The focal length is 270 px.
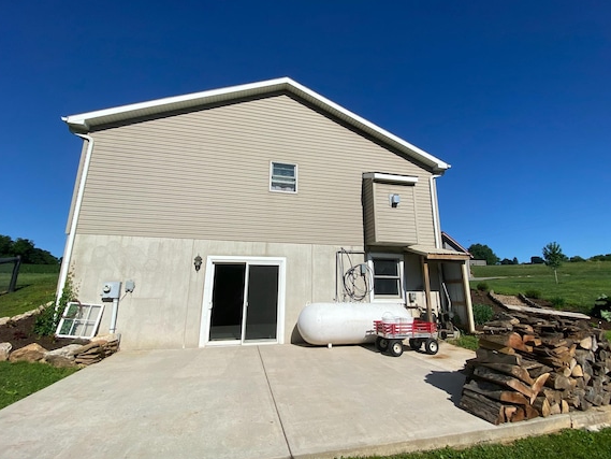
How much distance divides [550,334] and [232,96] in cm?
939

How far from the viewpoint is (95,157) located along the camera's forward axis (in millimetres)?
7500

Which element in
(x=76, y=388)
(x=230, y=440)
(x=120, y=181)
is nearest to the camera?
(x=230, y=440)

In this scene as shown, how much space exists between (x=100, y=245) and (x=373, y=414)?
24.2ft

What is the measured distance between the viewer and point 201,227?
25.2 ft

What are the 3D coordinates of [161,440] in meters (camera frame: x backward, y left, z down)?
(-2.72, 1.42, 2.08)

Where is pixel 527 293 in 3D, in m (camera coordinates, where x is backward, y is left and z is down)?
(-12.63, -10.52, 3.04)

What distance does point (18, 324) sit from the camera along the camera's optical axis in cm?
682

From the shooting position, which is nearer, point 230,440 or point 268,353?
point 230,440

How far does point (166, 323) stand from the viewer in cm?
702

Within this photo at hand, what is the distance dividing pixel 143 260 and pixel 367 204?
6.61 metres

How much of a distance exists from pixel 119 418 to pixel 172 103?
25.3 ft

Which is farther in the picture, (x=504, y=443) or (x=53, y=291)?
(x=53, y=291)

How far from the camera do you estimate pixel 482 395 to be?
129 inches

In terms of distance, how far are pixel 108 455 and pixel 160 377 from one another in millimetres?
2437

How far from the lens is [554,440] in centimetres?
284

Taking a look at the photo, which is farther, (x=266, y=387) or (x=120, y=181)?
(x=120, y=181)

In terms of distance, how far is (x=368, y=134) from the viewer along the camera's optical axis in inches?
374

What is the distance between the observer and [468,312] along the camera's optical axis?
8.23m

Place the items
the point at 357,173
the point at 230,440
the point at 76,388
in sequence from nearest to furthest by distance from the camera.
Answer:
the point at 230,440 → the point at 76,388 → the point at 357,173

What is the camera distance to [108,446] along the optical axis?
2608 mm

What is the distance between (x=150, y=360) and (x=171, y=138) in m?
5.89

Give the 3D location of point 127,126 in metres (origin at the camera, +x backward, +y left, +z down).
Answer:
(-7.86, 5.05, -2.93)
